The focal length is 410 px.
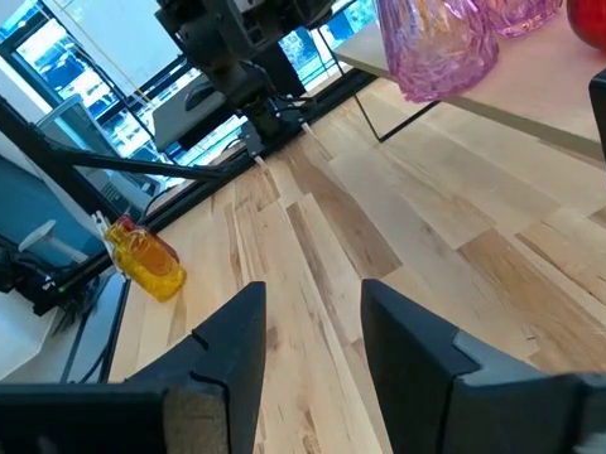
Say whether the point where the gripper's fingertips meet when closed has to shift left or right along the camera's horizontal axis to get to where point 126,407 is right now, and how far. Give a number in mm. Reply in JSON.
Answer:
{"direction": "left", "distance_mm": 18}

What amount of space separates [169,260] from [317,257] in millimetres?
256

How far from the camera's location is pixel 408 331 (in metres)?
0.076

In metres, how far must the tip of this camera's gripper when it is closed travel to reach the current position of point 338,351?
0.276

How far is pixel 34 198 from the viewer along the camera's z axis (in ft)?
10.215

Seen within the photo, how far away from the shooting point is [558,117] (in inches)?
8.18

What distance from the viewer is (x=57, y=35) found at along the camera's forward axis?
3096mm

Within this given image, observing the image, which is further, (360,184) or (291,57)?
(291,57)

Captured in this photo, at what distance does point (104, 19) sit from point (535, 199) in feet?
11.665

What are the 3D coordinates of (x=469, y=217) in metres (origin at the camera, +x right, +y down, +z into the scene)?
(0.157, -0.009, 0.400)

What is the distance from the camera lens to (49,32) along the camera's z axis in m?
3.079

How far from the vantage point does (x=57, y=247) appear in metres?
1.850

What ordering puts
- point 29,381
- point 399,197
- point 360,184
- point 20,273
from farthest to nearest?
point 29,381 > point 20,273 > point 360,184 > point 399,197

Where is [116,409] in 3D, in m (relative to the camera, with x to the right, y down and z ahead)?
(-0.016, 0.016, 0.034)

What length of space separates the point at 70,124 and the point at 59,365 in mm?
1700

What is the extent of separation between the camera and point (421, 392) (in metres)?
0.072

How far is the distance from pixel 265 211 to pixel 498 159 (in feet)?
1.081

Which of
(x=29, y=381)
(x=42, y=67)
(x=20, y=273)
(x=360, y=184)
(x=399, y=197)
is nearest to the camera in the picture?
(x=399, y=197)

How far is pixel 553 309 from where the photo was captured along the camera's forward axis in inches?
11.63

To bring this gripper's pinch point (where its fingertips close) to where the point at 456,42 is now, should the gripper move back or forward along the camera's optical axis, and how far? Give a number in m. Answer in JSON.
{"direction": "forward", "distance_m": 0.165}

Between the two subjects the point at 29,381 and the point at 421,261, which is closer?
the point at 421,261

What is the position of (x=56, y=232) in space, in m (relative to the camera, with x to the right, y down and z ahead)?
(-1.182, 0.027, 1.878)

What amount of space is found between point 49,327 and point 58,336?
0.251 m

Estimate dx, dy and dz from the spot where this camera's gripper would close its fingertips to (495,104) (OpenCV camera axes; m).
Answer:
(0.109, -0.091, 0.136)

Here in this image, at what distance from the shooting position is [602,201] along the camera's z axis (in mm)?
337

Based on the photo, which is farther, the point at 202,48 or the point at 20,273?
the point at 20,273

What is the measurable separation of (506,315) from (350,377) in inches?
5.10
